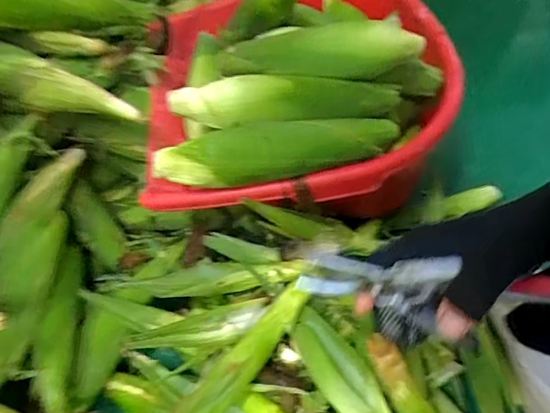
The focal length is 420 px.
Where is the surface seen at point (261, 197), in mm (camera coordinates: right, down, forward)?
(-16, -11, 488)

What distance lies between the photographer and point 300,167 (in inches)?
18.10

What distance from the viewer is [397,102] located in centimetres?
51.7

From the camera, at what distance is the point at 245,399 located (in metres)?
0.454

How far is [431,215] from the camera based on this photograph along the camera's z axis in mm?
643

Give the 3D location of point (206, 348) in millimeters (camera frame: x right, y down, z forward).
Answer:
(-78, 162, 474)

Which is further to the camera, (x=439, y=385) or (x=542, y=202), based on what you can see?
(x=439, y=385)

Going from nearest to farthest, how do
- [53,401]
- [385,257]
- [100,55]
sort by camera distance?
1. [385,257]
2. [53,401]
3. [100,55]

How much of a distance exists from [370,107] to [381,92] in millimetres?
22

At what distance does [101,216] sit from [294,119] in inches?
12.30

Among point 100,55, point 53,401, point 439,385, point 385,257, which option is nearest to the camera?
point 385,257

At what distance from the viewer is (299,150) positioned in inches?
17.73

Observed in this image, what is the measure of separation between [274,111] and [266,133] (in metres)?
0.026

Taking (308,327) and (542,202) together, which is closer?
(542,202)

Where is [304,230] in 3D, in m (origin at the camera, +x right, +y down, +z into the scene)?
(0.038, 0.030, 0.526)

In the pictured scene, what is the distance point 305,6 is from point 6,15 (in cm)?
41.0

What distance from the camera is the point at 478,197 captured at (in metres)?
0.667

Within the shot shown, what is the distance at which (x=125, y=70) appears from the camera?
58.4 centimetres

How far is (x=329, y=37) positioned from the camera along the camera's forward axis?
46.0 cm

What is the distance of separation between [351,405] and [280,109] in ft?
1.065

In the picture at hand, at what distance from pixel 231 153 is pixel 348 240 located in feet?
0.684

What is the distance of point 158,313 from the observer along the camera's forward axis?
500 millimetres

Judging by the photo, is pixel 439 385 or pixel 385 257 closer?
pixel 385 257
